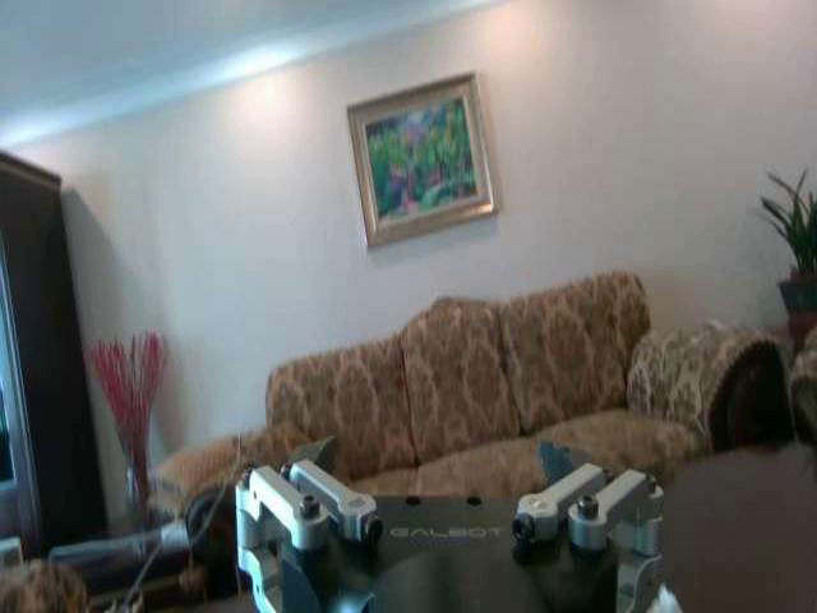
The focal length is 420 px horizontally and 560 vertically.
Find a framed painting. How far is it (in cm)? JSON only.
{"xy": [427, 157], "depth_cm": 250.3}
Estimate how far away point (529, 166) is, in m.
2.48
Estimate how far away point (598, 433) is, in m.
1.71
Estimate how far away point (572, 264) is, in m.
2.45
